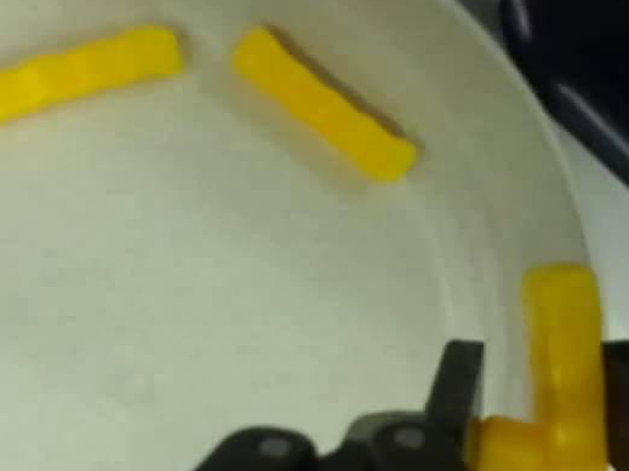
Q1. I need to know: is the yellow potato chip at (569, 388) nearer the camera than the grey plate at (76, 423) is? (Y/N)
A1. Y.

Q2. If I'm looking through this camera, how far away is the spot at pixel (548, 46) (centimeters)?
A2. 22.5 centimeters.

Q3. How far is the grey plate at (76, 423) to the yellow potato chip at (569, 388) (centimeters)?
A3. 13.8 centimeters.

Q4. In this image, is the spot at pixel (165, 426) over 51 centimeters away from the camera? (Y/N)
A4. N.

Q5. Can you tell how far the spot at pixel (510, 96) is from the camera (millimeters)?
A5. 219 millimeters.

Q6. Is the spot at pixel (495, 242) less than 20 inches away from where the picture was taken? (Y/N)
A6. Y.

